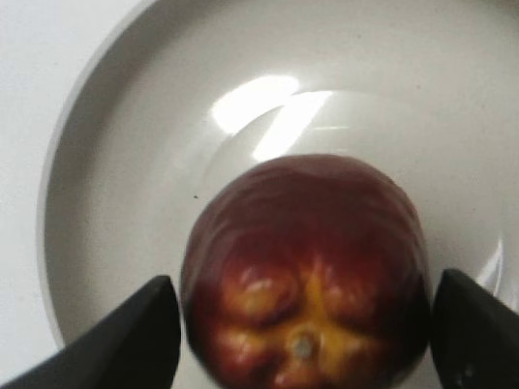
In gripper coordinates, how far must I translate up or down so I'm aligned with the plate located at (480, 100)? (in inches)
It's 1.6 in up in the gripper's frame.
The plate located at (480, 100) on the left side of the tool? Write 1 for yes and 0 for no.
0
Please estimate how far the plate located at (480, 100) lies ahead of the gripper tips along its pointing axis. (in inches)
Something like 2.5 in.
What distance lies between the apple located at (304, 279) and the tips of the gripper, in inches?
The gap is 1.1 in.
